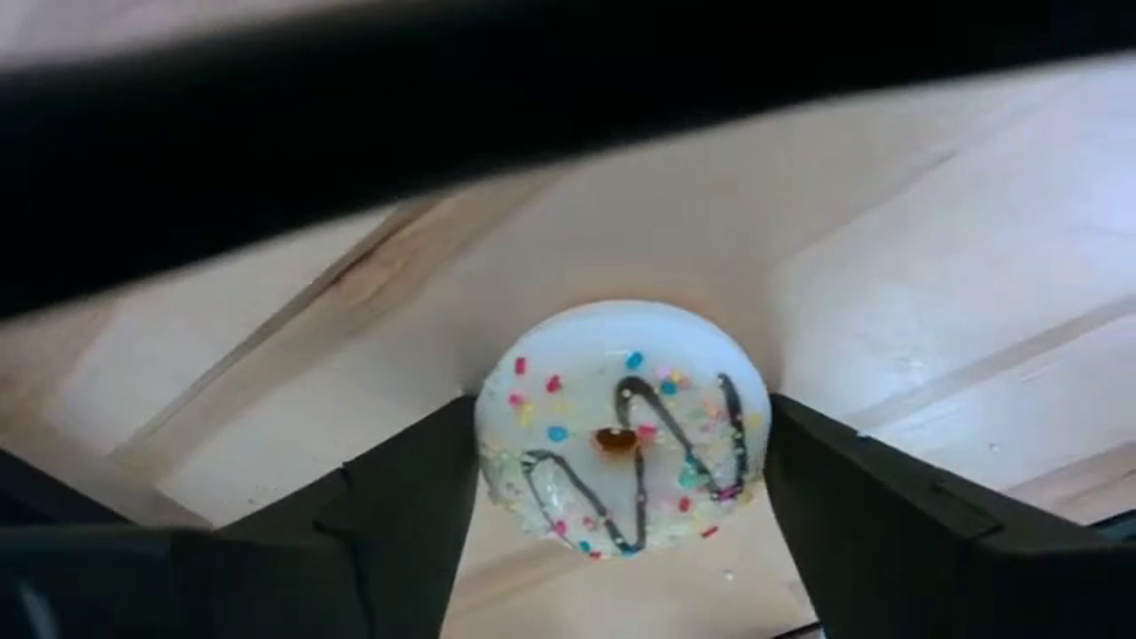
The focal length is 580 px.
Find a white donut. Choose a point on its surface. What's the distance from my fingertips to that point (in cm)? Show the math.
Where the fingertips would meet: at (625, 425), depth: about 11.0 cm
White donut: at (625, 398), depth: about 8.8 cm
Forward = object depth - fingertip depth = 8.8 - 11.0 = -2.2 cm
Right of the fingertips: about -0.2 cm
Down from the fingertips: about -0.8 cm
Straight-line distance = sqrt(forward^2 + right^2 + down^2) = sqrt((-2.2)^2 + (-0.2)^2 + (-0.8)^2) = 2.3 cm
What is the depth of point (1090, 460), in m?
0.108
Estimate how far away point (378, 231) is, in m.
0.090
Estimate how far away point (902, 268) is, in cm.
8.8
